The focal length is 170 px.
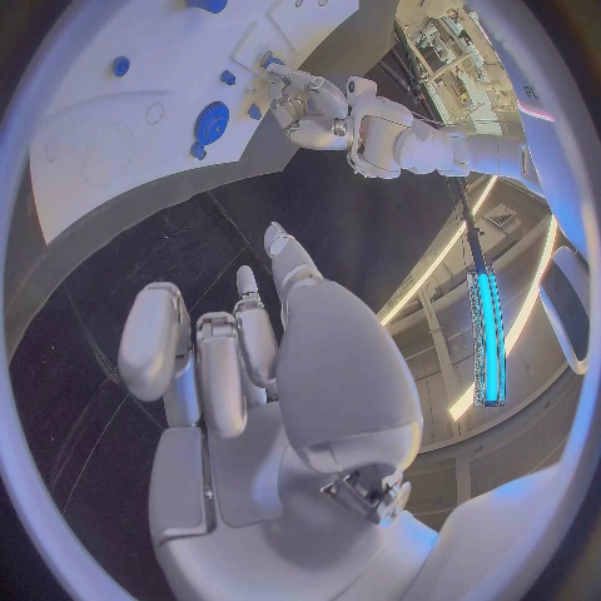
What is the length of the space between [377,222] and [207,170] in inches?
43.68

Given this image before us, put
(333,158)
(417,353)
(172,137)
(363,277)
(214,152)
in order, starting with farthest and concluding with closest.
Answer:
1. (417,353)
2. (363,277)
3. (333,158)
4. (214,152)
5. (172,137)

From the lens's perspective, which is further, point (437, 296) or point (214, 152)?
point (437, 296)

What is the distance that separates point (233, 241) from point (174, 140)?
83.9 cm

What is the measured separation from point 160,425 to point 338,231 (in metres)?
1.28

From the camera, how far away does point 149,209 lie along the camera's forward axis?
218 millimetres

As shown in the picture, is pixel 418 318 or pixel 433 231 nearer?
pixel 433 231

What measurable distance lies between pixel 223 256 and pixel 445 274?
12.165 feet

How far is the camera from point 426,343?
7.728 ft

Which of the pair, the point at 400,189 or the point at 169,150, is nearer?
the point at 169,150

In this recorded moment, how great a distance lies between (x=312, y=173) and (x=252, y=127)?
0.73m

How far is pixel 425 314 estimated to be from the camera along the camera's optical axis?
2.51 meters

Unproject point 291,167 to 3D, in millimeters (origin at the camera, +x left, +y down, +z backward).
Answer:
(20, -646, -901)

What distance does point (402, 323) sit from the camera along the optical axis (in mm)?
2838

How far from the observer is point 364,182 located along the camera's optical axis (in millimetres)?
949

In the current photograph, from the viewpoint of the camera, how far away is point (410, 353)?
2.55 m

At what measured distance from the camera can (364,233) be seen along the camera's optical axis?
1.09 meters

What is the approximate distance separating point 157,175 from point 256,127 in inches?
9.63

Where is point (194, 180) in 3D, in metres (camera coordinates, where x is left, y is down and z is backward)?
(0.207, -0.200, -0.283)

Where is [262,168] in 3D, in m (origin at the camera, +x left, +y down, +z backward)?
(0.119, -0.393, -0.548)

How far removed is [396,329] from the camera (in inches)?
114.09

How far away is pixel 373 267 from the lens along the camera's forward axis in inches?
46.86

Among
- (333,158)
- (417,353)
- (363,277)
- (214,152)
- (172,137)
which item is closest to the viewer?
(172,137)
